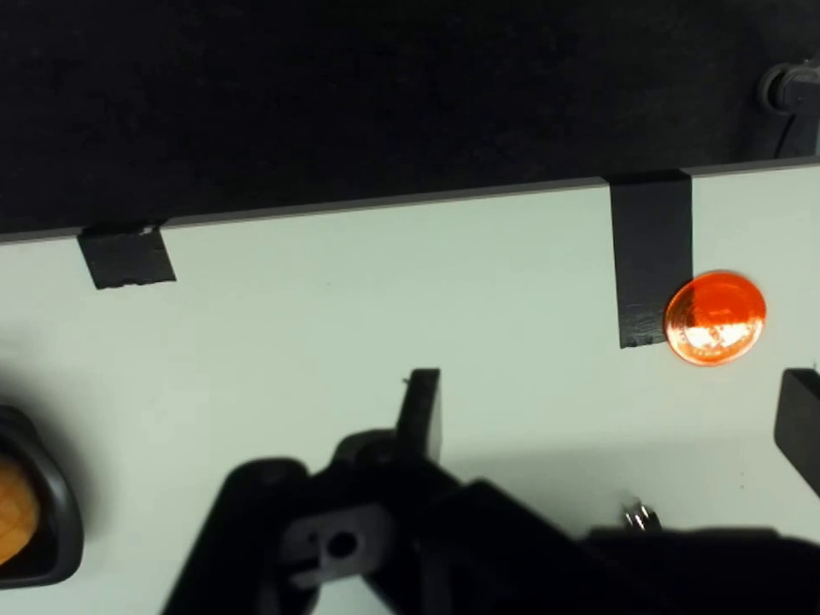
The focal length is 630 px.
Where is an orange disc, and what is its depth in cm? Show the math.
Position in the image: (716, 313)
Edge pixels: (678, 355), (751, 282)
Size in the image = sqrt((751 - 678)^2 + (355 - 282)^2) = 103 px
Real size: about 6.7 cm
Distance = focal length * real size / size in the image = 630 * 6.7 / 103 = 41.0 cm
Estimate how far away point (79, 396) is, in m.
0.415
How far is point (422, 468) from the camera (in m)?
0.111
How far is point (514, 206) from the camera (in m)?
0.381
